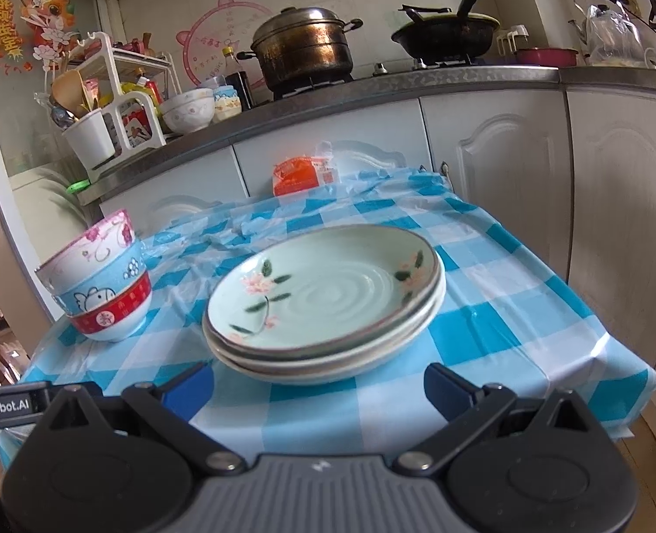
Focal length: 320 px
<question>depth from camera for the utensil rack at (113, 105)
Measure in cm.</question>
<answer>55.7cm</answer>
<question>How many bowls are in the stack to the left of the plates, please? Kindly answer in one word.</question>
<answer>Three</answer>
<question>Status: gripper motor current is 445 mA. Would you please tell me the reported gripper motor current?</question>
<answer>445 mA</answer>
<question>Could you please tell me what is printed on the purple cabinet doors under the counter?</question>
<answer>The cabinet doors are white, not purple.</answer>
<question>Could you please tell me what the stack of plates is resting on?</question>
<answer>A checked tablecloth</answer>
